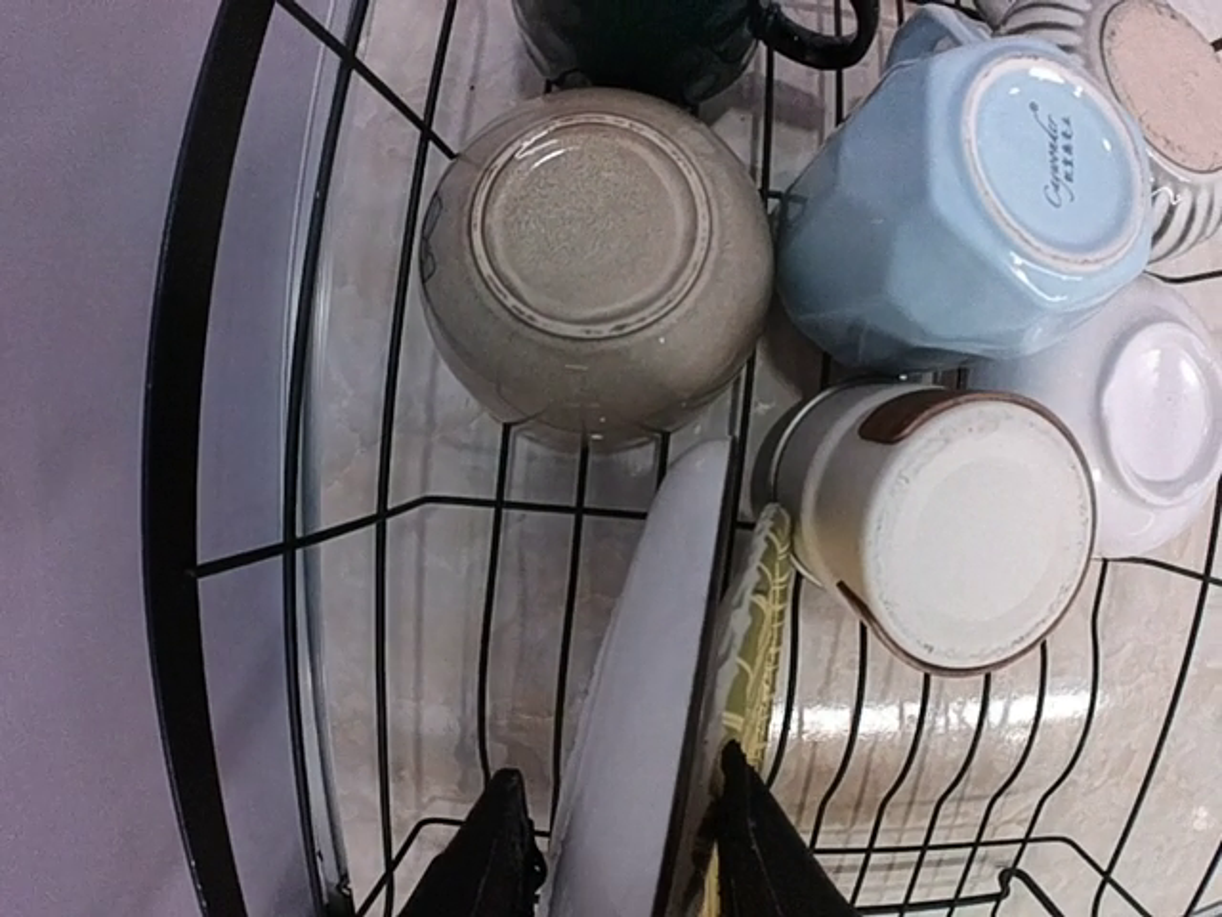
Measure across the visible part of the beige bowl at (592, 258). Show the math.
Actual size ≈ 9.6 cm
Edges: (419, 269), (772, 269)
Size in the image = 772 - 419 = 353 px
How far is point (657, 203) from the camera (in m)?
0.16
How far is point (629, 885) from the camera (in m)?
0.07
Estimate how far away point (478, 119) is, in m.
0.24
